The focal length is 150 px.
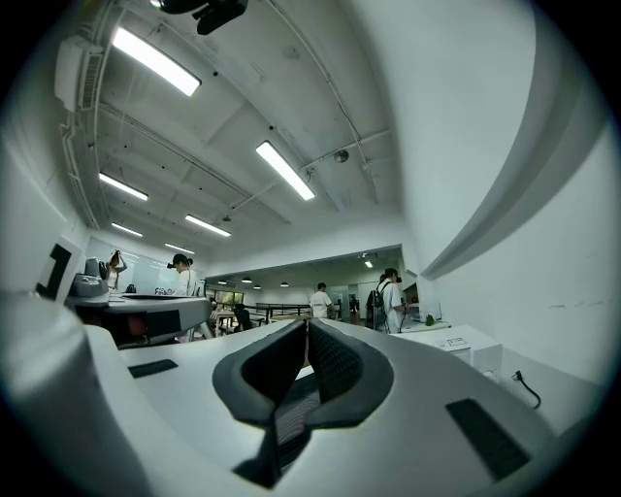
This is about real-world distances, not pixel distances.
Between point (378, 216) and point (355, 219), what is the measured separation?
0.500 metres

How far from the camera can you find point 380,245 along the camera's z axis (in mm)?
2656

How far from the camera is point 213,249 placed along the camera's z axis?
6.256 metres

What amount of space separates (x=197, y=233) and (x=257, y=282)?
3.108m

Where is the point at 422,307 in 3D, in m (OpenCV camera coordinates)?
(1.500, 0.812, 1.567)

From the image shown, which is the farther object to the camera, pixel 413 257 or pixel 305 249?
pixel 305 249

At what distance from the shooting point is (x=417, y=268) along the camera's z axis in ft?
7.096

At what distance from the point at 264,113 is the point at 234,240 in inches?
192.85

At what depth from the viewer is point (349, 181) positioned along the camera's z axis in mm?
2525

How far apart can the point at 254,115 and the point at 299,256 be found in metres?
2.932

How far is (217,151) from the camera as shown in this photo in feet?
6.553

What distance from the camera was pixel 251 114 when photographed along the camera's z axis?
1.506m

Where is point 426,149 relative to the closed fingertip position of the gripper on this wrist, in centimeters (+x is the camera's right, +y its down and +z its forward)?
(85.2, -74.7, 66.4)

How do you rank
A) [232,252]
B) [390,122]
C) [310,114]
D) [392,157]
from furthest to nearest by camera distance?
[232,252]
[392,157]
[310,114]
[390,122]

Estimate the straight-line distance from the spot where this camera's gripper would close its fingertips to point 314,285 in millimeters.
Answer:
4815

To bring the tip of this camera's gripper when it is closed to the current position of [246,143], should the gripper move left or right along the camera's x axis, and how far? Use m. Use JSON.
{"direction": "left", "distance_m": 0.961}

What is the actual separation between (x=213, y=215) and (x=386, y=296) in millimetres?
4862

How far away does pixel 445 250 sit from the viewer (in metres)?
0.977

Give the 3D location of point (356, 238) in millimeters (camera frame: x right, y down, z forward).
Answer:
(996, -153, 2968)

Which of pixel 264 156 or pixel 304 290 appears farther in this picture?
pixel 304 290

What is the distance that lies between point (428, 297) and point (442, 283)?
69.8 centimetres

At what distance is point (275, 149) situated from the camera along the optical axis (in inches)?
60.38

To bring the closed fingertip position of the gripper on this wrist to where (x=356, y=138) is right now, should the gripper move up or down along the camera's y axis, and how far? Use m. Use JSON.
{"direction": "up", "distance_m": 1.385}

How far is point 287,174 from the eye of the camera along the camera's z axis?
1.897m

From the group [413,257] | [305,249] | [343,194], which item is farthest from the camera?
[305,249]

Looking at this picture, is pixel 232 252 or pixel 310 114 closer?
pixel 310 114

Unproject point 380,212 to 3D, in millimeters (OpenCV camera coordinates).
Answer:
(1496, -696, 2828)
